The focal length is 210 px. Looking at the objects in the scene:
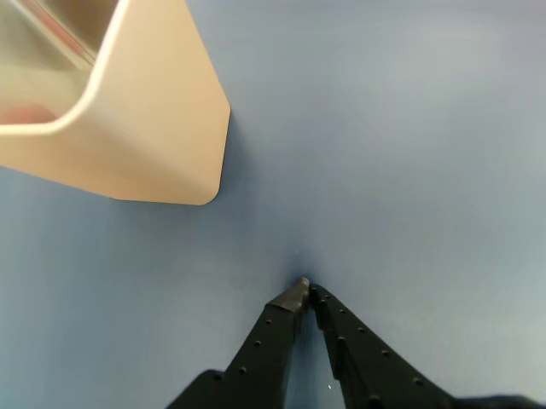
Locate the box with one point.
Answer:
[162, 129]

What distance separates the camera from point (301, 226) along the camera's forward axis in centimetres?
13.2
